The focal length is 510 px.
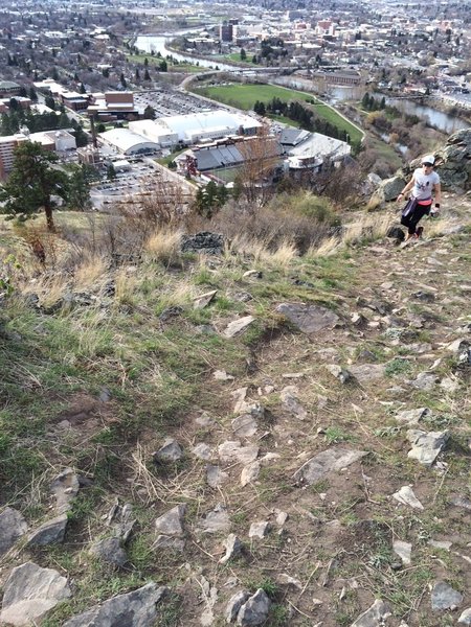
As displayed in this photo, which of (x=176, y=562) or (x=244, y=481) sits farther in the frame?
(x=244, y=481)

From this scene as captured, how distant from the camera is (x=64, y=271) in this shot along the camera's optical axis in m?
4.55

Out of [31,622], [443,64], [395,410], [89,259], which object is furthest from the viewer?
[443,64]

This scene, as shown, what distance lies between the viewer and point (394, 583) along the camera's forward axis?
1.95m

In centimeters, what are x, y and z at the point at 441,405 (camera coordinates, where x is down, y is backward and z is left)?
(53, -291, -117)

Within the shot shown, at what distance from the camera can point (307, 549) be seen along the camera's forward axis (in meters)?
2.08

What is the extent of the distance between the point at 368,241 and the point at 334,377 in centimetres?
389

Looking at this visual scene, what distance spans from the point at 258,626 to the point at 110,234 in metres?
4.35

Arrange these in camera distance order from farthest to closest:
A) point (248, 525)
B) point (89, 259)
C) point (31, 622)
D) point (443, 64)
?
1. point (443, 64)
2. point (89, 259)
3. point (248, 525)
4. point (31, 622)

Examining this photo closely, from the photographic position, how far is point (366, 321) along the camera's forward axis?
13.4 ft

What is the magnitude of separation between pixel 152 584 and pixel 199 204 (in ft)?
36.2

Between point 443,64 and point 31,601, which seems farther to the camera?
point 443,64

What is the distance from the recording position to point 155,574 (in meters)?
1.96

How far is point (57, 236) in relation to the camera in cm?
812

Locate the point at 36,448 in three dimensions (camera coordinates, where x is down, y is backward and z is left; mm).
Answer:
(621, -2348, 914)

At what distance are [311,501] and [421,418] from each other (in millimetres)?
871

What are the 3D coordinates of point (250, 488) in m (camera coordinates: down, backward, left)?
(0.82, -2.38, -0.07)

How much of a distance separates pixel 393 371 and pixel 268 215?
17.0 feet

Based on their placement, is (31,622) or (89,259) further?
(89,259)

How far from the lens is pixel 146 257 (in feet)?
15.9

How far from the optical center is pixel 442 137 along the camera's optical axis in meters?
35.5

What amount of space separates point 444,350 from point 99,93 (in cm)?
6158

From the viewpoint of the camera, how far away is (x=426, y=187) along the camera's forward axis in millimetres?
5789
